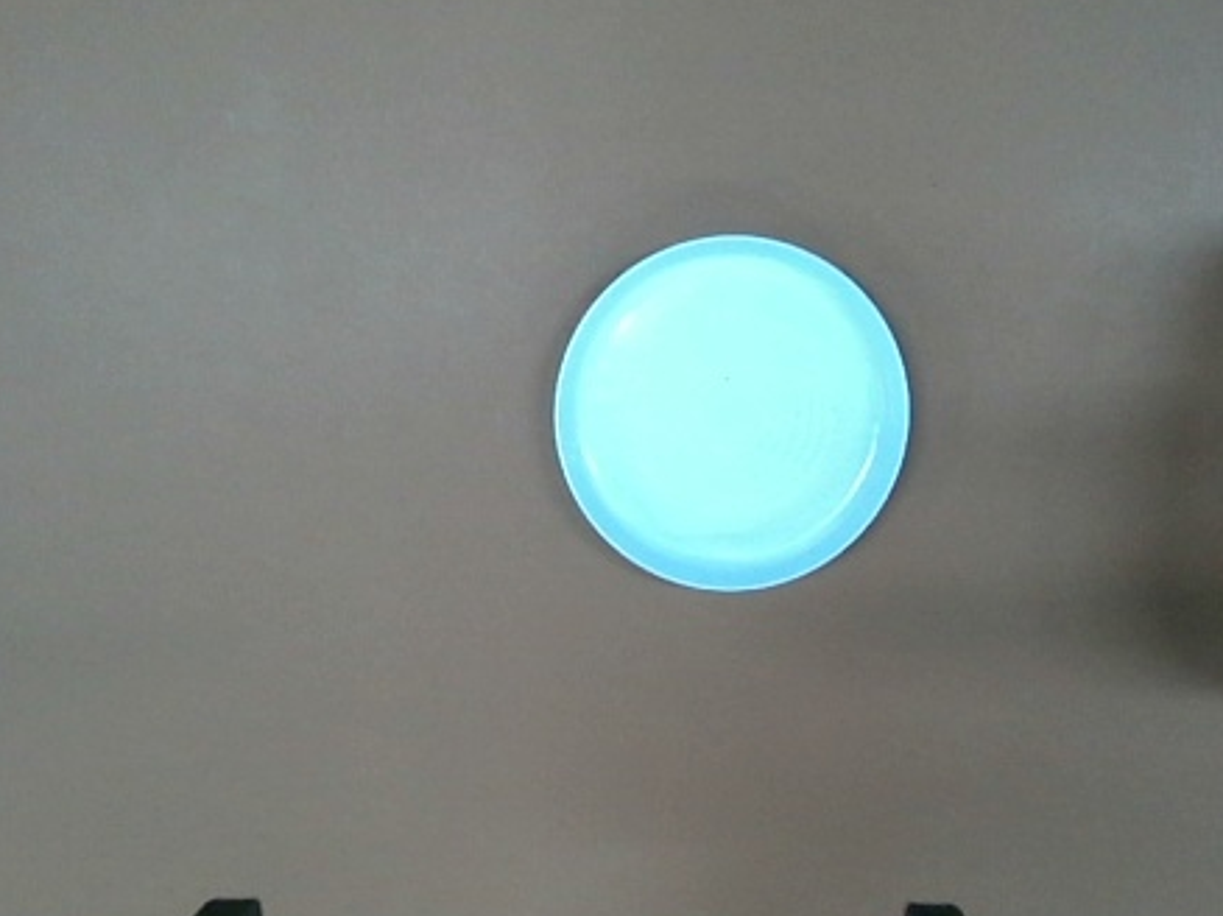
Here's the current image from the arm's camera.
How far off is the blue plate located at (x=732, y=392) from whoever took this picture (inches)? Just the number.
22.8

Measure the width of the blue plate located at (x=732, y=392) from the image. Give it in inches. Just the number.
7.3

